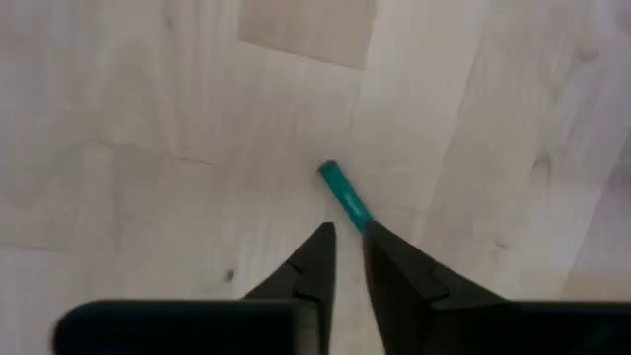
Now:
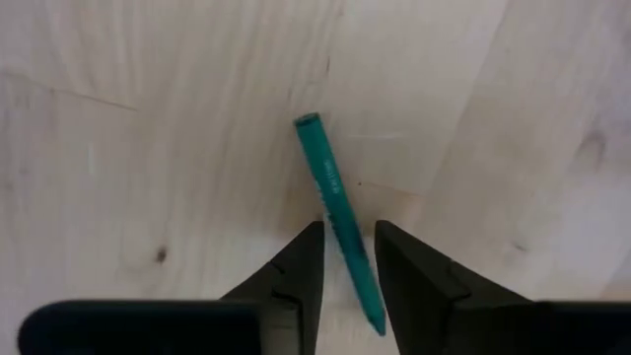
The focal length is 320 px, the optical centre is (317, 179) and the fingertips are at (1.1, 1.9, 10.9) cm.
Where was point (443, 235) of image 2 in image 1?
[443, 239]
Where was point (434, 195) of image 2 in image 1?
[433, 210]
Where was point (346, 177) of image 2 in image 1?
[367, 202]
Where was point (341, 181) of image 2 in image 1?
[364, 207]
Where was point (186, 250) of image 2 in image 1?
[249, 271]
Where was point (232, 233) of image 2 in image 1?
[282, 254]
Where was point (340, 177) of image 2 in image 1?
[362, 204]
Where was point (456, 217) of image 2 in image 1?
[451, 225]
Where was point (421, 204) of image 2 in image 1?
[425, 217]
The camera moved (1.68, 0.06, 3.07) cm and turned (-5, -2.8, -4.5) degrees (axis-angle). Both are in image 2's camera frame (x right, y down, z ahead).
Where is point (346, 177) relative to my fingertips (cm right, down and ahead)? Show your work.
Same point in image 1: (367, 202)
Lens distortion: small
Without the rotation = (367, 202) rotated by (5, 2.8, 4.5) degrees = (382, 179)
Disparity in x = 382 - 346 = 36 px
Pixels from centre = 382 - 317 = 65 px
Depth = (focal length * move right - pixels from centre * move ahead) / disparity = (320 * 1.68 - 65 * 3.07) / 36 = (537.6 - 199.55) / 36 = 338.05 / 36 = 9.4 cm
Right of the camera = (x - centre x) * depth / focal length = (346 - 317) * 9.4 / 320 = 0.9 cm
Down from the camera = (y - centre y) * depth / focal length = (177 - 179) * 9.4 / 320 = -0.1 cm
Offset = (right, down, depth) - fingertips = (0.9, -0.1, 9.4) - (1.1, 1.9, 10.9) = (-0.2, -2.0, -1.5) cm
Would the fingertips close on that exact spot? no
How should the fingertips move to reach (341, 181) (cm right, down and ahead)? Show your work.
Same point in image 1: (364, 207)
Lens distortion: small
Without the rotation = (364, 207) rotated by (5, 2.8, 4.5) degrees = (379, 183)
Disparity in x = 379 - 341 = 38 px
Pixels from centre = 379 - 317 = 62 px
Depth = (focal length * move right - pixels from centre * move ahead) / disparity = (320 * 1.68 - 62 * 3.07) / 38 = (537.6 - 190.34) / 38 = 347.26 / 38 = 9.1 cm
Right of the camera = (x - centre x) * depth / focal length = (341 - 317) * 9.1 / 320 = 0.7 cm
Down from the camera = (y - centre y) * depth / focal length = (181 - 179) * 9.1 / 320 = 0.1 cm
Offset = (right, down, depth) - fingertips = (0.7, 0.1, 9.1) - (1.1, 1.9, 10.9) = (-0.4, -1.8, -1.8) cm
Would the fingertips close on that exact spot? no
